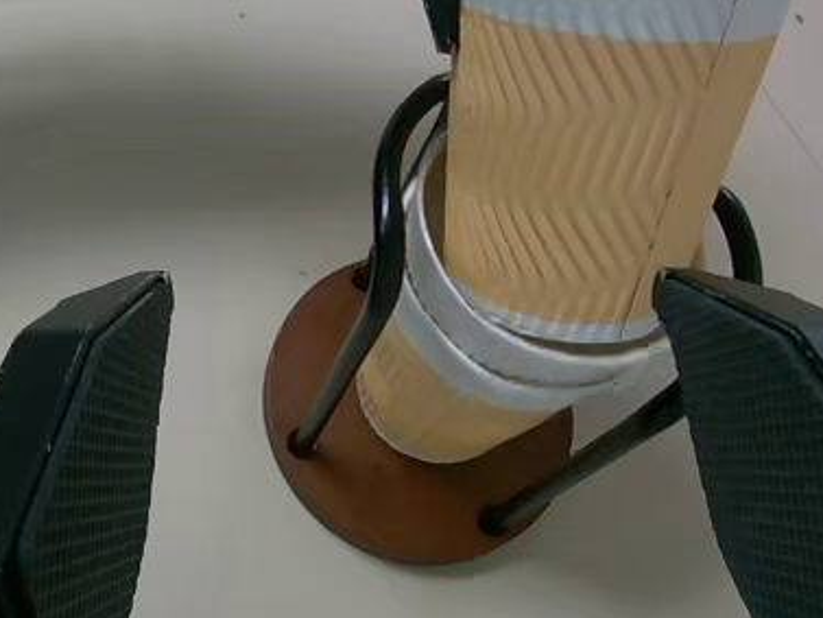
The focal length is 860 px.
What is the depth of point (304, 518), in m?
0.269
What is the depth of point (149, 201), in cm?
31.6
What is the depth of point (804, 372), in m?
0.074
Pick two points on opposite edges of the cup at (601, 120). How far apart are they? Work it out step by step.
Actual size ≈ 5.4 cm
Edges: (451, 108), (738, 131)
Size in the image = √((738 - 451)² + (131 - 108)²) = 288 px
